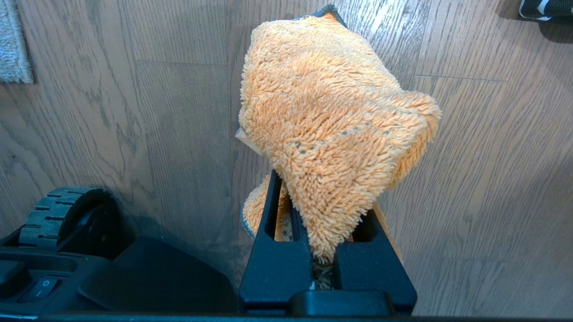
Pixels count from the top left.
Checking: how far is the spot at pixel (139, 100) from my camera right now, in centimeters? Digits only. 41.6
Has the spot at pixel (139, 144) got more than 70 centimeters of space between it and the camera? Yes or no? No.
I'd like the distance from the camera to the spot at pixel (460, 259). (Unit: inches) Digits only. 20.3
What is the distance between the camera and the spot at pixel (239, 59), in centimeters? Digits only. 38.7
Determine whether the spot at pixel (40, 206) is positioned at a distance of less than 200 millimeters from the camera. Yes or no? No.
